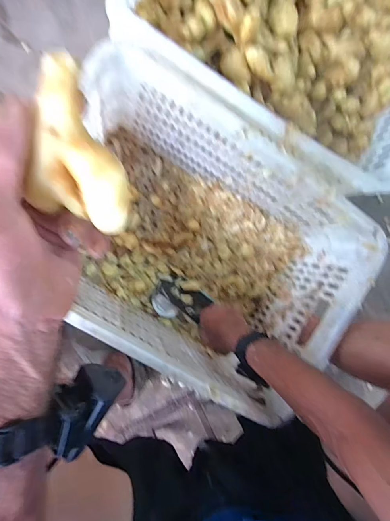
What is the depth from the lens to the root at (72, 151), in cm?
17.8
